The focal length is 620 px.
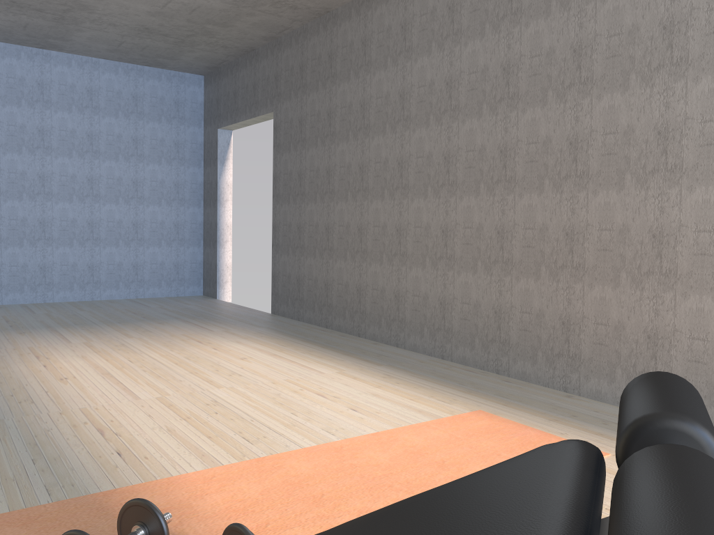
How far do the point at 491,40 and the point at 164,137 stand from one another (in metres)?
4.84

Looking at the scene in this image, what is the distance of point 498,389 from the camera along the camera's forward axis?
11.5 ft

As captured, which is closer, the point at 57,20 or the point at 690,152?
the point at 690,152

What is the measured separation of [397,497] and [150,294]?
6.09 metres

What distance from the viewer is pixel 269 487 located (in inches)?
83.5

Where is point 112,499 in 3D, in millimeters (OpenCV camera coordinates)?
(-792, 751, 2003)

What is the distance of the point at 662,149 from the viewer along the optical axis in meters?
2.99

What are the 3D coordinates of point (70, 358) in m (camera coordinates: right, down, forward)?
(-1.89, 0.60, 4.08)

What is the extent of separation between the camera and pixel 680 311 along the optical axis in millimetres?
2931

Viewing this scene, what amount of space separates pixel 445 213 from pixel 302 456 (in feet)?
7.48

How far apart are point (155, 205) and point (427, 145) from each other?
4298mm

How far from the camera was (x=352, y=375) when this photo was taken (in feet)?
12.3

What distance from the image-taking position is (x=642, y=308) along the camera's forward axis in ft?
10.1

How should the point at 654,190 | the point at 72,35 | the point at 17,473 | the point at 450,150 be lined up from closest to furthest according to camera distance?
1. the point at 17,473
2. the point at 654,190
3. the point at 450,150
4. the point at 72,35

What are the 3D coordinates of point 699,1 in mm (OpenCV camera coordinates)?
(1567, -1222, 2833)

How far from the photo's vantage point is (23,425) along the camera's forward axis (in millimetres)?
2720

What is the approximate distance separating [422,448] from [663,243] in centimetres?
156

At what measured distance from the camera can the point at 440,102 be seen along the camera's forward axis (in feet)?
13.9

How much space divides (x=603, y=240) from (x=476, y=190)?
0.97 m

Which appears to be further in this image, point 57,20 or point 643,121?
point 57,20

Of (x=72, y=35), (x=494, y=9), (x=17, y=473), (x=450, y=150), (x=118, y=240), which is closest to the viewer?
(x=17, y=473)

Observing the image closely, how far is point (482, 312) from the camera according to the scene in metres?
3.97

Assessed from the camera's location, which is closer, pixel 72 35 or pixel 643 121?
pixel 643 121
